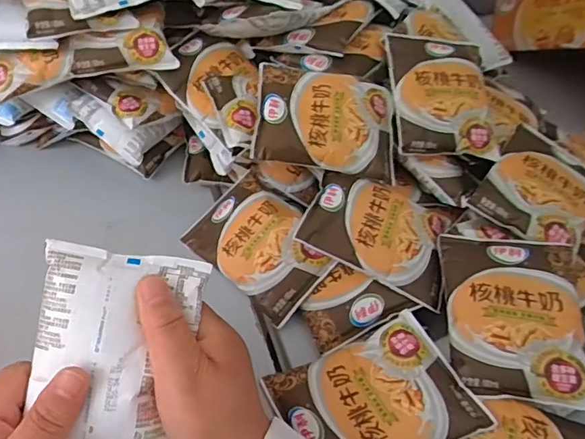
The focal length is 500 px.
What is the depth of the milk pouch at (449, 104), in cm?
46.9
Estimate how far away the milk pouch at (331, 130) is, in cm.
44.3
